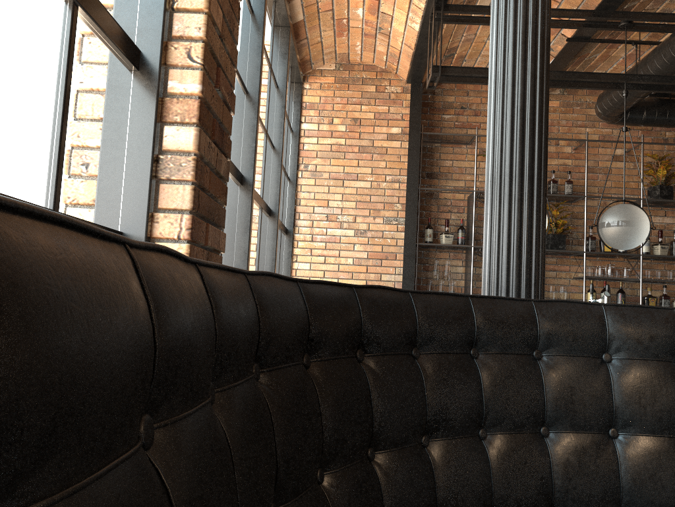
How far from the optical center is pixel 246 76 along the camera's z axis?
139 inches

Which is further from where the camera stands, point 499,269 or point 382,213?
point 382,213

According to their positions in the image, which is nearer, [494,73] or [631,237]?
[494,73]

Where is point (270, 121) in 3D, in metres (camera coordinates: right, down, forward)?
(-0.52, -1.03, 4.56)

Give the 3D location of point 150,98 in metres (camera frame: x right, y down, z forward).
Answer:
(-0.56, -0.47, 1.77)

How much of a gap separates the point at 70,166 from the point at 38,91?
21 centimetres

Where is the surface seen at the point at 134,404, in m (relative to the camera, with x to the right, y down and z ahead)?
(-0.12, 0.09, 0.34)

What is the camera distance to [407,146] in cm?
600

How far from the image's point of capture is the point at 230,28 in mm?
2127

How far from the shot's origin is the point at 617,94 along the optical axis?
5221 millimetres

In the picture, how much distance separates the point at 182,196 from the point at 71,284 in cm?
153

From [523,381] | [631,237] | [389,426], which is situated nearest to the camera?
[389,426]

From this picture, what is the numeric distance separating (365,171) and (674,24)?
2.89 meters

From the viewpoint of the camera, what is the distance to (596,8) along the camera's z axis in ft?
14.4

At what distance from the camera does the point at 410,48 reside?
17.5 ft

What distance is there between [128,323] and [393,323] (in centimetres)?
85

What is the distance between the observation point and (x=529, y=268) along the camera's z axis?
1.86 meters

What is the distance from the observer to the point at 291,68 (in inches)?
222

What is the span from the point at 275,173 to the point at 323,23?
1.52 m

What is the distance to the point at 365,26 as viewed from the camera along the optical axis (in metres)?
5.31

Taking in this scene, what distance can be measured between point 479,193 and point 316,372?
17.9 feet

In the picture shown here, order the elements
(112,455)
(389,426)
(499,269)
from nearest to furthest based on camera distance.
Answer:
(112,455)
(389,426)
(499,269)

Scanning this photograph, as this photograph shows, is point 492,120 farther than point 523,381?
Yes
